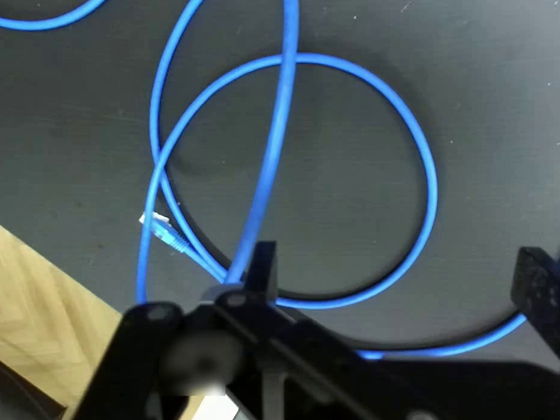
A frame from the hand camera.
I want to know how far the spot at pixel (371, 365) is from the spot at pixel (213, 372). Report lengths in centimeters. Number only. Answer: 4.9
which one closer to camera, the spot at pixel (371, 365) or the spot at pixel (93, 361)? Answer: spot at pixel (371, 365)
Estimate the camera's range to the spot at pixel (158, 13). Report lengths in centimeters. Number only. Answer: 29.6
closest to cam between the spot at pixel (213, 372) and the spot at pixel (510, 44)? Answer: spot at pixel (213, 372)
how far away is the spot at pixel (457, 82) from the camera in this shot
Report lengths in centimeters. Number only. Answer: 25.1
What depth does the camera see the spot at pixel (289, 222) at (centimeters)? Number only. Answer: 31.6
Please give distance of the spot at pixel (158, 13) from the spot at pixel (457, 82). Report lengths in centimeters. Number only. Answer: 19.5
